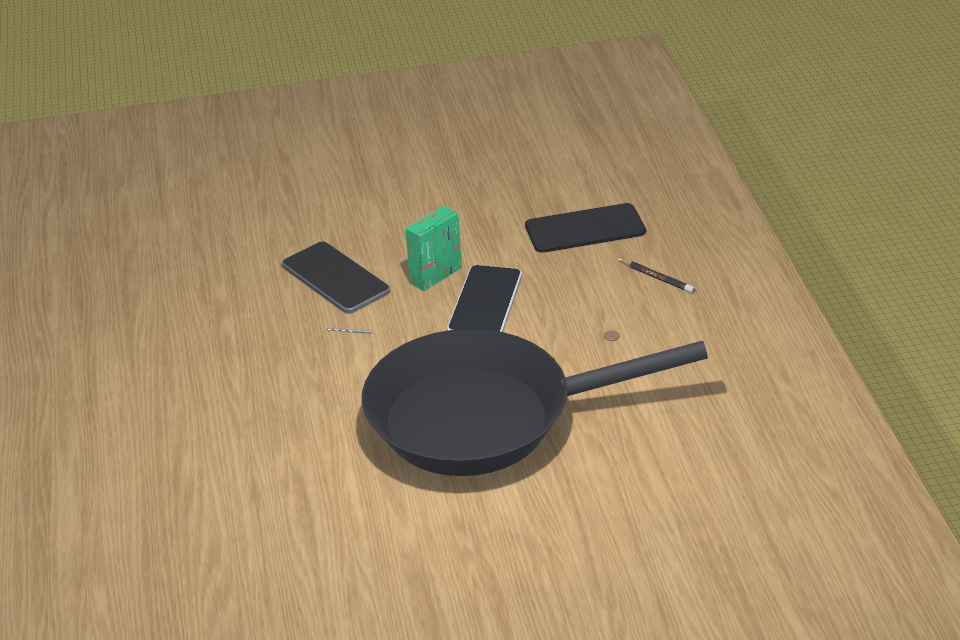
Please tell me the depth of the pencil at 659,276 as seen from the camera. (in metres) Tell me briefly.
2.31 m from the camera.

Please tell me the depth of the phone at 485,298 as seen from the camera. (in metres) Tell me briefly.
2.29 m from the camera.

Please tell me the depth of the spot at pixel 804,407 as seen from the camera. (in metres) Tell me briefly.
2.11 m from the camera.

Please tell me the depth of the spot at pixel 441,403 as seen from the camera. (in metres) Tell me briefly.
2.14 m from the camera.

Please tell me the depth of the box at 433,248 as seen from the camera. (in metres) Tell me briefly.
2.30 m from the camera.

